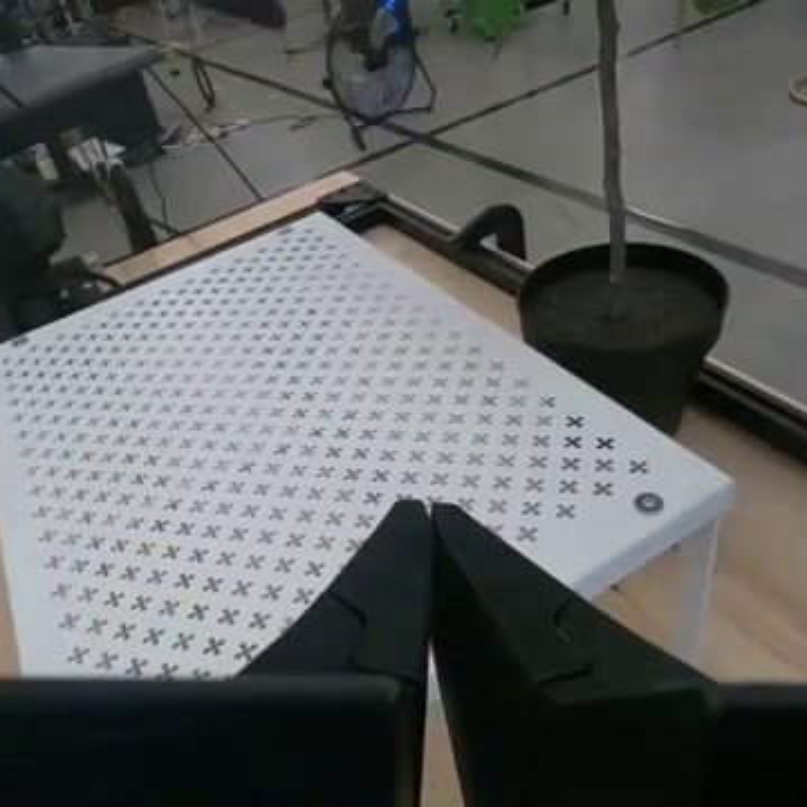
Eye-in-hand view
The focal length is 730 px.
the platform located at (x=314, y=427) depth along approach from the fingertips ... 7 in.
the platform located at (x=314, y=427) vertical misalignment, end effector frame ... 2 in down.
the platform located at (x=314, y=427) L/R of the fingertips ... Left.
